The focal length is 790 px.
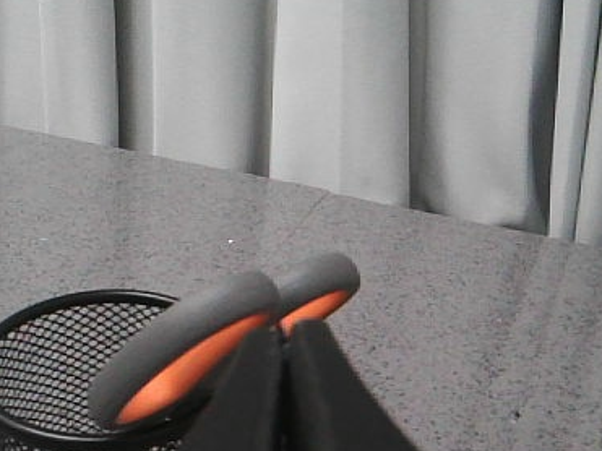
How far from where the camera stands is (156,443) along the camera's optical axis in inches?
9.52

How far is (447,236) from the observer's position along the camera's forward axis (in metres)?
0.635

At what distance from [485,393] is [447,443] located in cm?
5.3

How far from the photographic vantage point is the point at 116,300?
314 mm

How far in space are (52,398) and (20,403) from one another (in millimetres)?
15

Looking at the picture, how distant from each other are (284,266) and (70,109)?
1.057ft

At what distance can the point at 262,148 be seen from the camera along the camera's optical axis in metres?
0.754

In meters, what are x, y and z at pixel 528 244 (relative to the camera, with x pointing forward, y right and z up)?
(0.634, 0.179, -0.014)

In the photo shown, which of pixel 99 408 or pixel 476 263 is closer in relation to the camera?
pixel 99 408

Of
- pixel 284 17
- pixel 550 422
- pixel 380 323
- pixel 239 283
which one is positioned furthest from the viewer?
pixel 284 17

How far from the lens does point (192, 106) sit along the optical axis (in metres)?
0.725

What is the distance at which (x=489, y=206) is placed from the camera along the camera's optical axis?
0.721 meters

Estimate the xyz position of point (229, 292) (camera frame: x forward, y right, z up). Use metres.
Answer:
(0.185, -0.017, -0.016)

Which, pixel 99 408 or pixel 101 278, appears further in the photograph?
pixel 101 278

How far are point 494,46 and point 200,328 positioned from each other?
21.27 inches

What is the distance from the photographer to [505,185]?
707mm

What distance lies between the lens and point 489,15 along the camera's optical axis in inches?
25.74

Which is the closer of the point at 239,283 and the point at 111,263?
the point at 239,283

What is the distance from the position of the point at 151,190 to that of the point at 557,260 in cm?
33.0

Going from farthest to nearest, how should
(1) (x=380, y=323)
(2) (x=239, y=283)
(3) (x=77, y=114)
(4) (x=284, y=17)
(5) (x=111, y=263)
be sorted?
1. (3) (x=77, y=114)
2. (4) (x=284, y=17)
3. (5) (x=111, y=263)
4. (1) (x=380, y=323)
5. (2) (x=239, y=283)

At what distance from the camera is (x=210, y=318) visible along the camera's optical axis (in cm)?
18.4

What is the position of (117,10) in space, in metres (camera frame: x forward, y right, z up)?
(0.742, -0.174, 0.204)
